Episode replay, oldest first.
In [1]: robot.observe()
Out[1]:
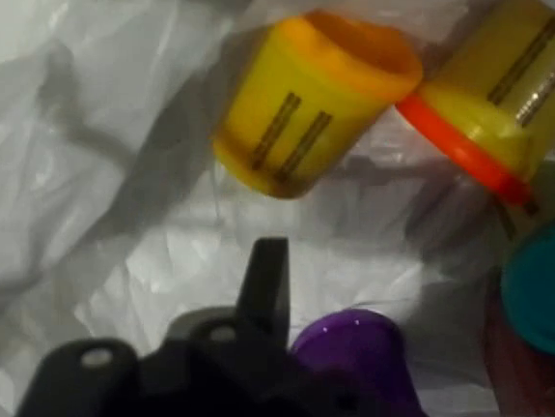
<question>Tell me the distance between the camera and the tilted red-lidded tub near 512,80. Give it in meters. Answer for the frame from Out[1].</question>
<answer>about 0.195 m</answer>
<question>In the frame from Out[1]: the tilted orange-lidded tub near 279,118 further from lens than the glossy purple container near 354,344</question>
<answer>no</answer>
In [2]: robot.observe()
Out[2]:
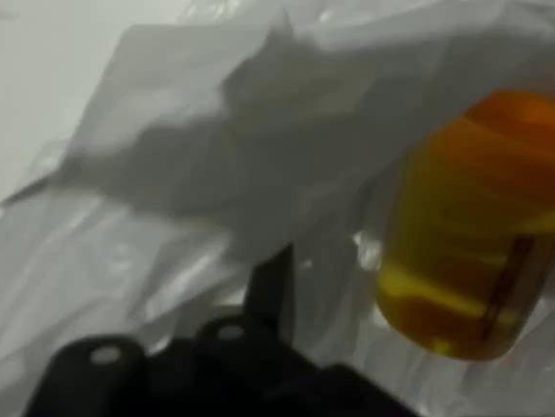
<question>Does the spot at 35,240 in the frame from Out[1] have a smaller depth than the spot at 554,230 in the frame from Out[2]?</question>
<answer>no</answer>
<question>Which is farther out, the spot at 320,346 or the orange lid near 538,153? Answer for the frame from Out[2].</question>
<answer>the spot at 320,346</answer>
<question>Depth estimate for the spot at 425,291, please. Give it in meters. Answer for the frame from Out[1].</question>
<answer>about 0.275 m</answer>
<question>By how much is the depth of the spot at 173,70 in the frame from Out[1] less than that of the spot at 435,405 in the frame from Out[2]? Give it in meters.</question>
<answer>0.038 m</answer>
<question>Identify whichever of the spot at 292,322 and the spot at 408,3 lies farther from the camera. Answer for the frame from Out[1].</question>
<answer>the spot at 292,322</answer>
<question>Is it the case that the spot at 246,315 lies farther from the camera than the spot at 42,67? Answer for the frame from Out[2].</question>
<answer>no</answer>
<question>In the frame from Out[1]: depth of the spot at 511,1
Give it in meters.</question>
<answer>about 0.198 m</answer>
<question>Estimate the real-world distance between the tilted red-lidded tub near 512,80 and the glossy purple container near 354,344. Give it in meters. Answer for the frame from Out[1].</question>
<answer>about 0.119 m</answer>
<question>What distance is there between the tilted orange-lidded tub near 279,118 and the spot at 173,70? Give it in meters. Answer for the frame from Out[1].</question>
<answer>about 0.045 m</answer>
